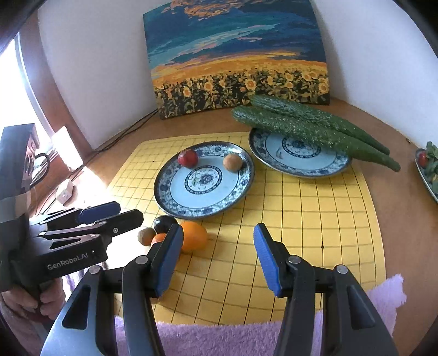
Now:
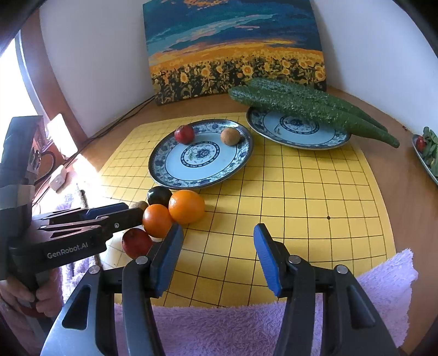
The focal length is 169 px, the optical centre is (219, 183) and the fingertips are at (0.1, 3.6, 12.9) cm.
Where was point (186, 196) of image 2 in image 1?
[190, 226]
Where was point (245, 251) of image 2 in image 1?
[244, 277]
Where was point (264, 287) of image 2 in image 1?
[258, 310]
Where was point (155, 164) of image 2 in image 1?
[160, 189]
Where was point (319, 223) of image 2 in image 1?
[313, 252]
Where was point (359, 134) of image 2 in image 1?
[361, 158]
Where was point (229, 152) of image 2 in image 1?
[231, 178]
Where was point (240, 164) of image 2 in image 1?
[241, 193]
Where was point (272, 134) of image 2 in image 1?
[273, 159]
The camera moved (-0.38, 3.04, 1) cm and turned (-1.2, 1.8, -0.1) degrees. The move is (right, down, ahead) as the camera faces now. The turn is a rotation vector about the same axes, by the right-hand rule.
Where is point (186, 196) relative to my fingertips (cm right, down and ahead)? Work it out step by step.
In image 1: (190, 226)
Lens distortion: too large to triangulate
Depth ≈ 15.4 cm
Right of the camera = (x − centre x) × depth ÷ focal length = (186 − 219) × 15.4 ÷ 169 = -3.0 cm
Down from the camera = (y − centre y) × depth ÷ focal length = (196 − 183) × 15.4 ÷ 169 = 1.2 cm
From the fingertips = (right, down, depth) − fingertips = (-3.0, 1.2, 15.4) − (0.1, 3.6, 12.9) = (-3.1, -2.4, 2.5) cm
Between the fingers? no
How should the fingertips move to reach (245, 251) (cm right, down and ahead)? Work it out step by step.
In image 1: (244, 277)
Lens distortion: too large to triangulate
Depth ≈ 13.9 cm
Right of the camera ≈ 2.3 cm
Down from the camera ≈ 5.9 cm
From the fingertips = (right, down, depth) − fingertips = (2.3, 5.9, 13.9) − (0.1, 3.6, 12.9) = (2.2, 2.3, 1.0) cm
Between the fingers? no
